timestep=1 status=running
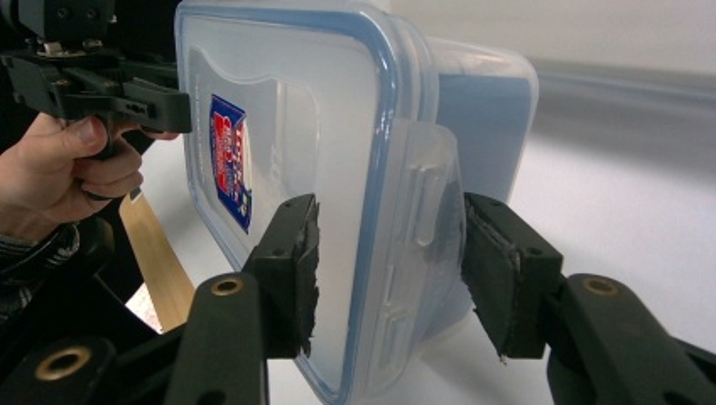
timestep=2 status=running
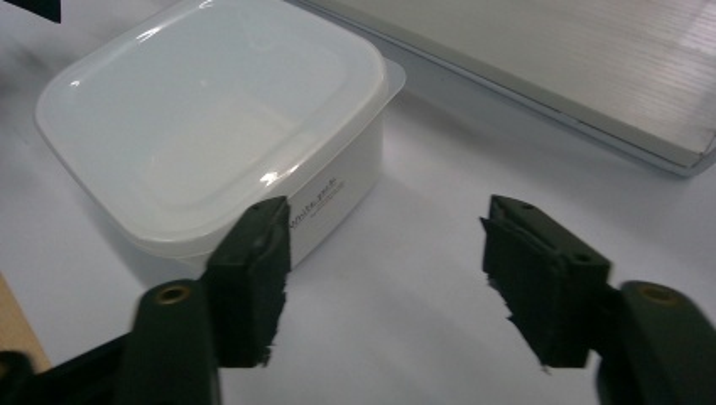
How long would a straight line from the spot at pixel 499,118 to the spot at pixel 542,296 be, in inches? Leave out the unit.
6
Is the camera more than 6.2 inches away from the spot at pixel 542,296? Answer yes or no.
No
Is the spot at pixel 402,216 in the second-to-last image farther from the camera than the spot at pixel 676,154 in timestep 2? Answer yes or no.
No
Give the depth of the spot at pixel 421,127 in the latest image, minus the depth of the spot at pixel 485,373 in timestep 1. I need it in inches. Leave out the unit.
2
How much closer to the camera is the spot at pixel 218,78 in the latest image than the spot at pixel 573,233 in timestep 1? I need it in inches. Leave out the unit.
1
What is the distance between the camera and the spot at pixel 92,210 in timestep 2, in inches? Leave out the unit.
8
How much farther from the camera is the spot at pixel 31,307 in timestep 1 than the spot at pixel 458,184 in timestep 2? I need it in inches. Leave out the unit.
7
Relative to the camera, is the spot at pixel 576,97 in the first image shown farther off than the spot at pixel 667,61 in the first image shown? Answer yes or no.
Yes
